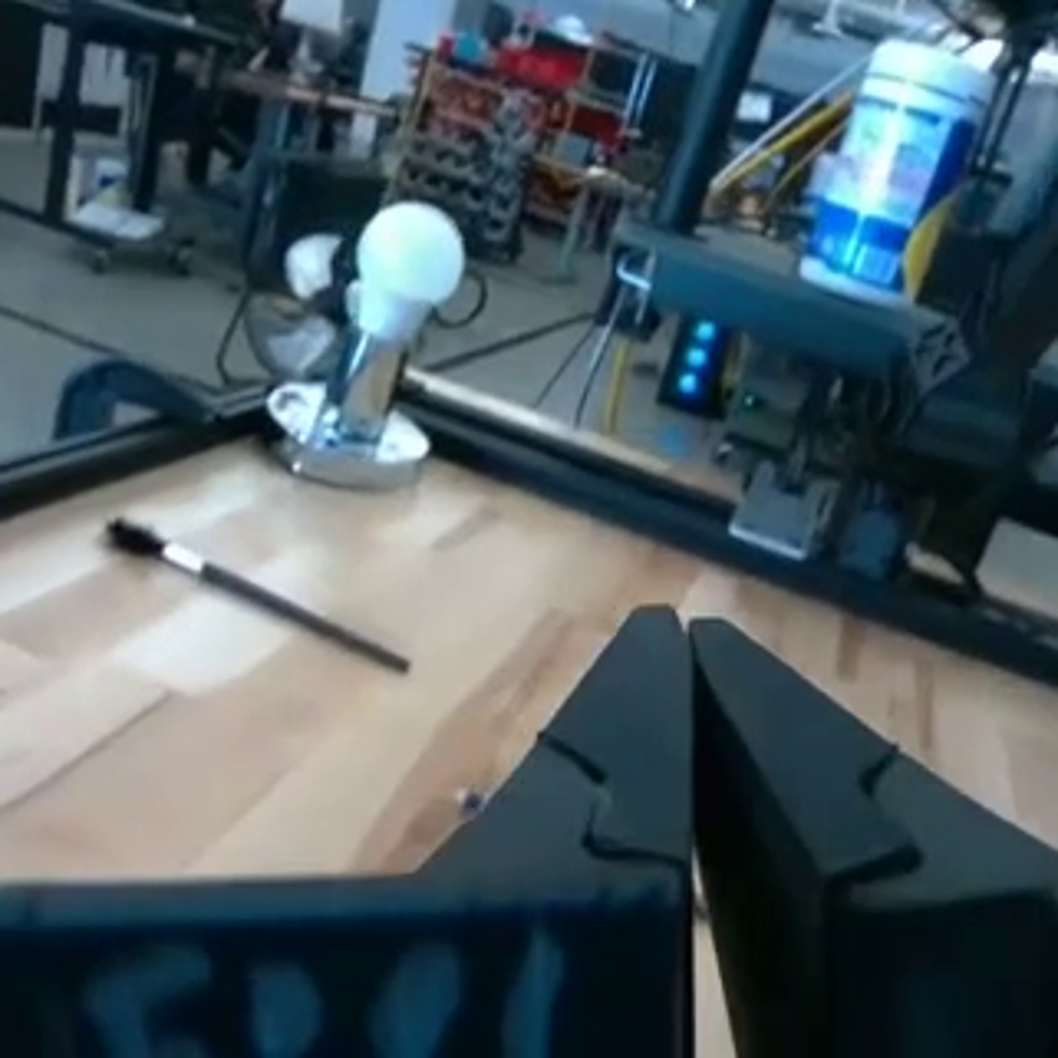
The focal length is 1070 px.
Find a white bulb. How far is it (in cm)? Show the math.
Location: (410, 248)
Opposite edges: (360, 236), (464, 267)
Apparent size = √((464 − 360)² + (267 − 236)²) = 109 px
Actual size ≈ 5.9 cm
Distance = focal length × actual size / apparent size = 1070 × 5.9 / 109 = 57.9 cm
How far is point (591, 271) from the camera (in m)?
5.083
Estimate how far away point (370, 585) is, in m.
0.499
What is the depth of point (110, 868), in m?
0.294
